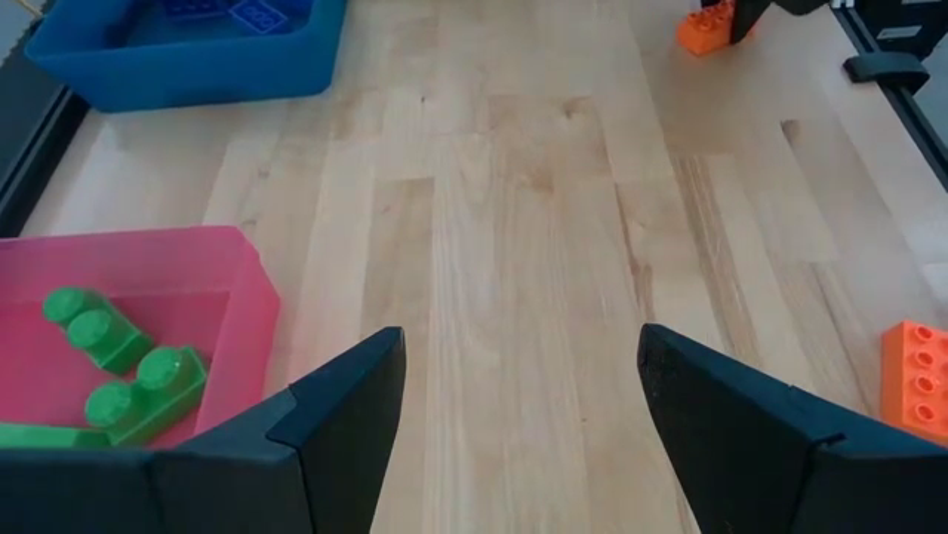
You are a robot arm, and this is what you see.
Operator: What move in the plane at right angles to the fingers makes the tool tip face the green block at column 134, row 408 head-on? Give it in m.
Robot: 0.214 m left and 0.116 m down
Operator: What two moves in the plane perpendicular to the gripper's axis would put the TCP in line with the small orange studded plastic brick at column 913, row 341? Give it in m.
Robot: 0.239 m right and 0.075 m down
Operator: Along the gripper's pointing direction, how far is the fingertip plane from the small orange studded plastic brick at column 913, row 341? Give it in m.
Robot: 0.147 m
